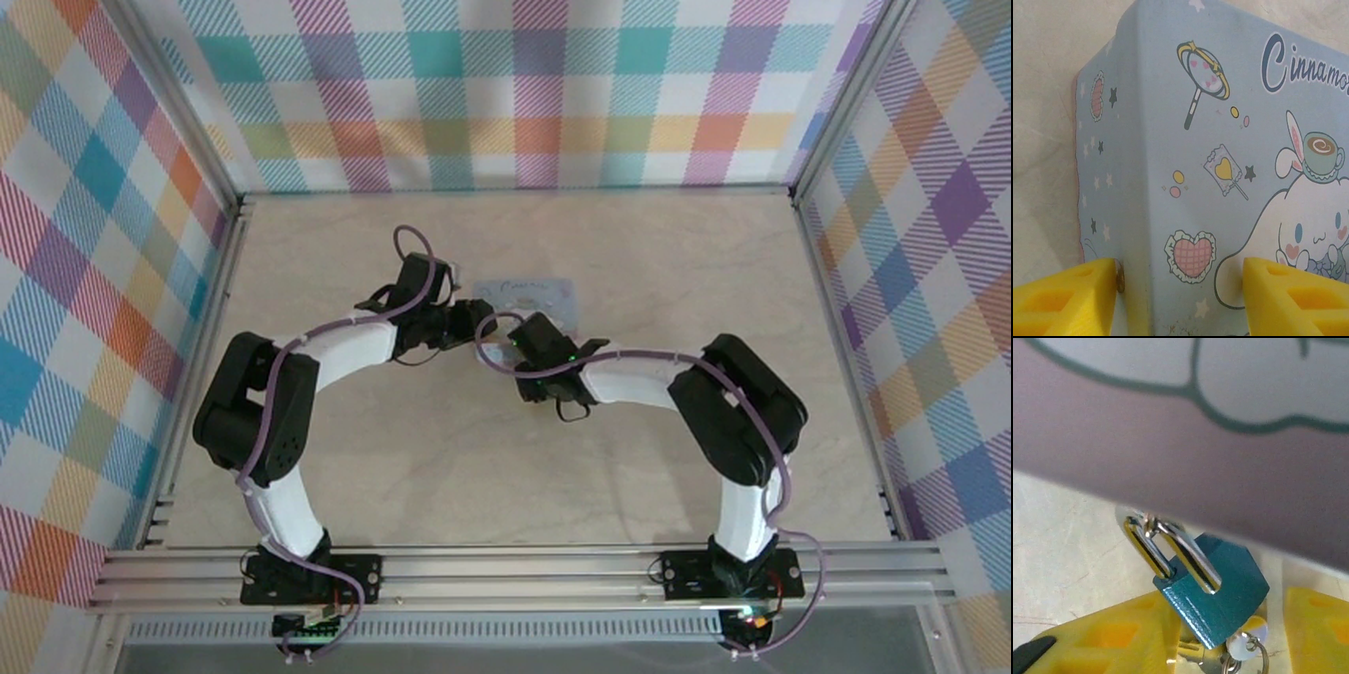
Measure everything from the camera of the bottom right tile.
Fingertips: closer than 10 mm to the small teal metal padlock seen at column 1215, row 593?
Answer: Nope
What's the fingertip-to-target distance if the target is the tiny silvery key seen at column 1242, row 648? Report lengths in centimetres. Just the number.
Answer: 1.3
